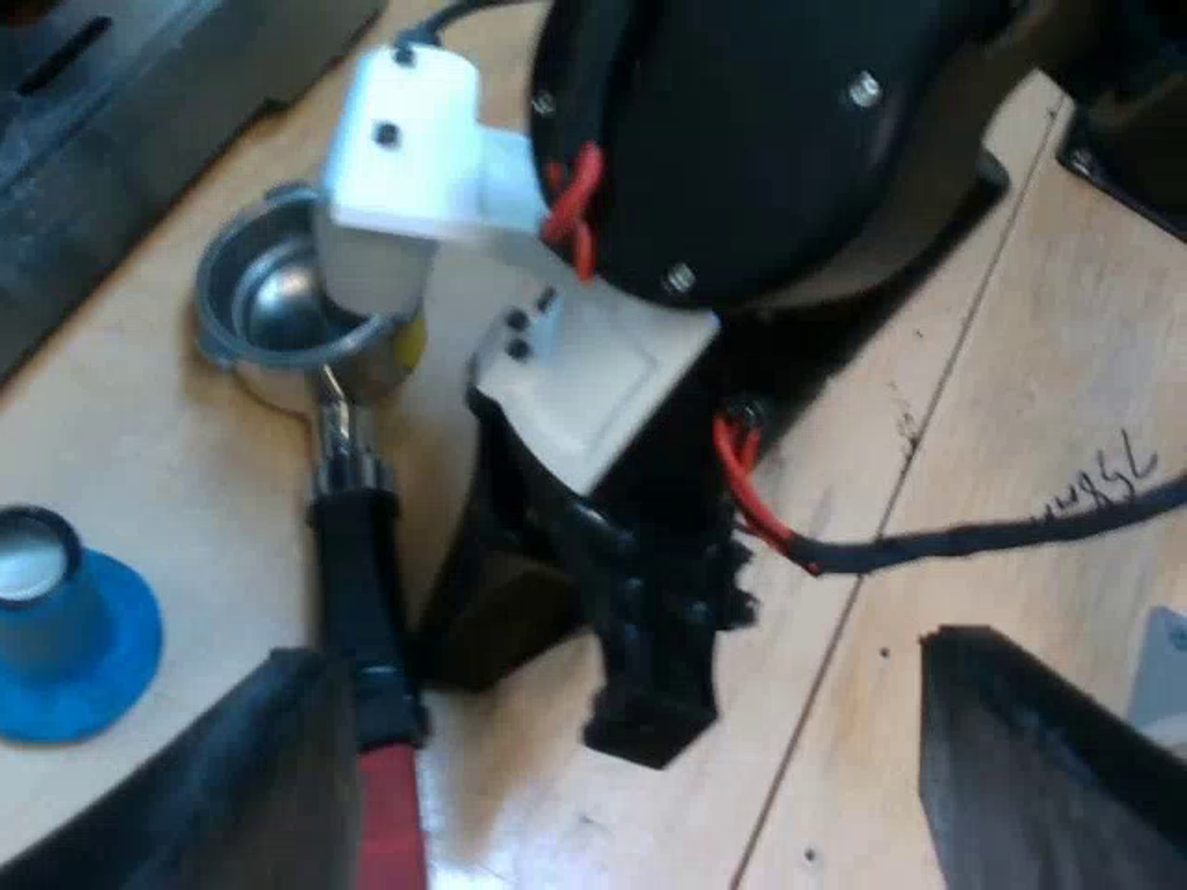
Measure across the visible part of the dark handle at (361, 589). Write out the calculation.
Physical size ≈ 7.1 cm
Opposite edges: (348, 490), (382, 745)
Apparent size = √((382 − 348)² + (745 − 490)²) = 257 px
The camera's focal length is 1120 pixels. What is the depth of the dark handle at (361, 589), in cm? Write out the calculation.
Distance = focal length × physical size / apparent size = 1120 × 7.1 / 257 = 30.9 cm
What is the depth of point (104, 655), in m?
0.279
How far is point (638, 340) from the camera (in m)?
0.219
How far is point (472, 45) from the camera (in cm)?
42.4
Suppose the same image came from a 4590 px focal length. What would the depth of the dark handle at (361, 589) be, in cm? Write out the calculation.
Distance = focal length × physical size / apparent size = 4590 × 7.1 / 257 = 126.8 cm
